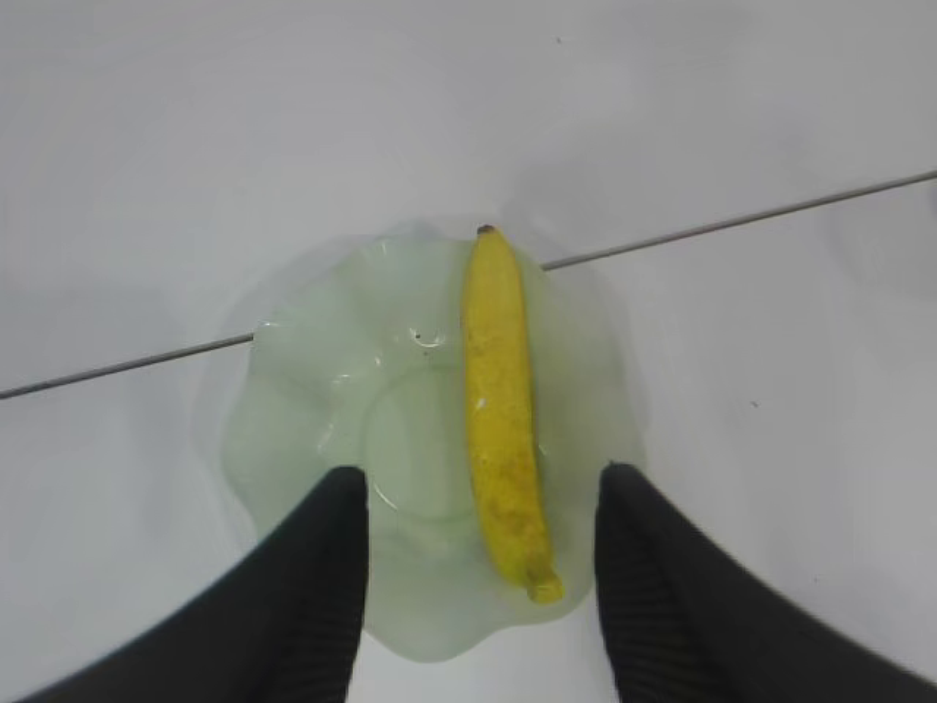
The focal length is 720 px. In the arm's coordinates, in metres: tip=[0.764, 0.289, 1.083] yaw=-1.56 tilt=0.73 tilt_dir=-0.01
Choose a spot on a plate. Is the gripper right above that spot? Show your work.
Plate: pixel (292, 441)
Spot straight below the gripper: (465, 575)
Gap right in the image ≈ -0.097 m
Gap up in the image ≈ 0.068 m
Image right, in the arm's axes = (cos(yaw), sin(yaw)) = (cos(-1.56), sin(-1.56)) = (0.011, -1.000)
Image up, in the arm's axes = (-sin(yaw), cos(yaw)) = (1.000, 0.011)
Move = gap right × image right + gap up × image up = -0.097 × (0.011, -1.000) + 0.068 × (1.000, 0.011) = (0.067, 0.098) m
Target = tip + move = (0.764, 0.289) + (0.067, 0.098) = (0.831, 0.387) m
Length of the move = √(0.067² + 0.098²) = 0.119 m
Lined up (within 0.02 m)? 0.119 ≥ 0.02, so no
